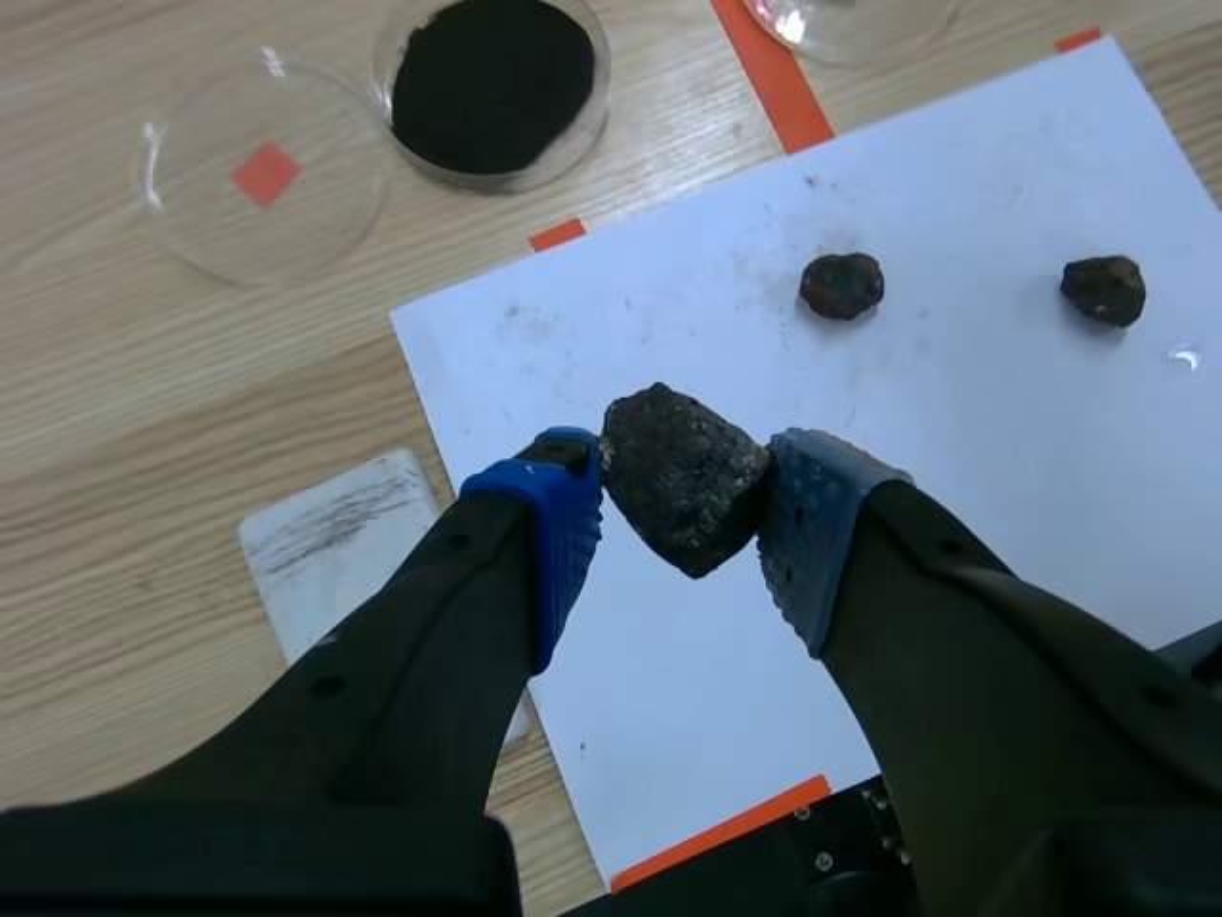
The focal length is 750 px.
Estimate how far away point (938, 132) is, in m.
0.275
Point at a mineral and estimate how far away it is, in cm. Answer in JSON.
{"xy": [678, 469], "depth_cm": 13.8}
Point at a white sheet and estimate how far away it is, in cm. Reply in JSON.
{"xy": [955, 440], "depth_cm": 25.4}
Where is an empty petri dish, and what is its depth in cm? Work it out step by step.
Pixel: (256, 172)
Endpoints: (160, 238), (369, 111)
Size in the image = √((369 - 160)² + (238 - 111)²) = 245 px
Real size ≈ 9.2 cm
Distance from the camera = focal length · real size / size in the image = 750 · 9.2 / 245 = 28.2 cm
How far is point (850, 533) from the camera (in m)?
0.116
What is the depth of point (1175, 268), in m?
0.267
